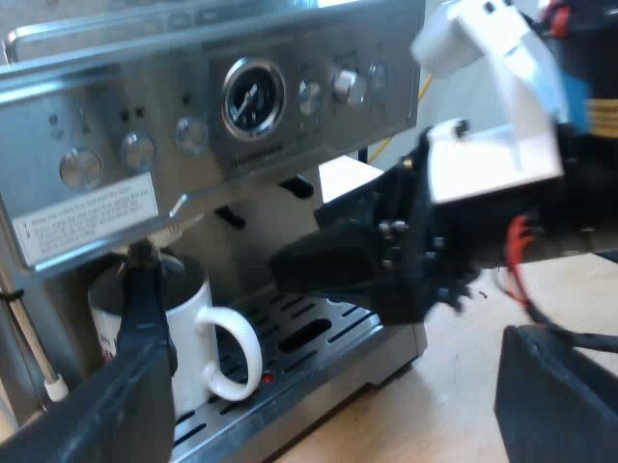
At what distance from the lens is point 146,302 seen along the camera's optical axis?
310 mm

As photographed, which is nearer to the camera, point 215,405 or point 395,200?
point 395,200

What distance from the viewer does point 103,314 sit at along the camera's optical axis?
1.248ft

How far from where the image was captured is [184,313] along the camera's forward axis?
0.386 metres

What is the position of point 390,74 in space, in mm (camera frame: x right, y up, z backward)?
(50, 117, -399)

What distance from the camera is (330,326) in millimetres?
510

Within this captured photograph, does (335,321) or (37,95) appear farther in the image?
(335,321)

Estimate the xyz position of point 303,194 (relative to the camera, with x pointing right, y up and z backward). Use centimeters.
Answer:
(-1.0, 4.0, -45.3)

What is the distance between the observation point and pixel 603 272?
67.2cm

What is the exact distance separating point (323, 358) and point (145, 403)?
1.246 feet

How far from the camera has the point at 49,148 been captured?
0.856 feet

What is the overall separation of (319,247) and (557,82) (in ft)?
0.423

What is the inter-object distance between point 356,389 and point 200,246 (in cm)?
17.5

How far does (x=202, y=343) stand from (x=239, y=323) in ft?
0.127

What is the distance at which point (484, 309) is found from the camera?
0.618 metres

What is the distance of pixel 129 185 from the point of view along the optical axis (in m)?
0.296
